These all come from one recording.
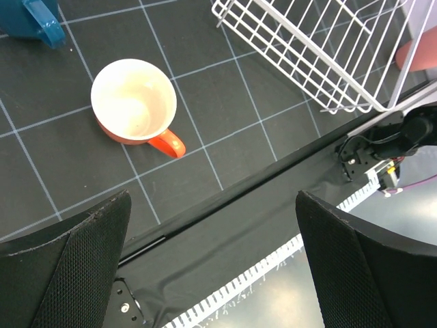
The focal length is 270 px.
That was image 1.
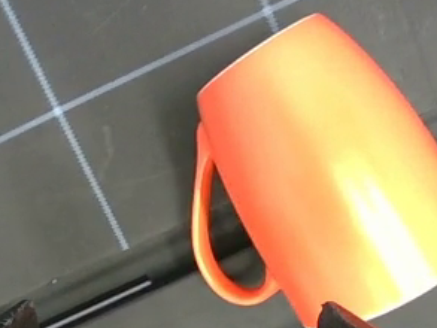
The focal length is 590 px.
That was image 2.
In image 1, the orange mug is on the left.
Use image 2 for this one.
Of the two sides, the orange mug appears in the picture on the right.
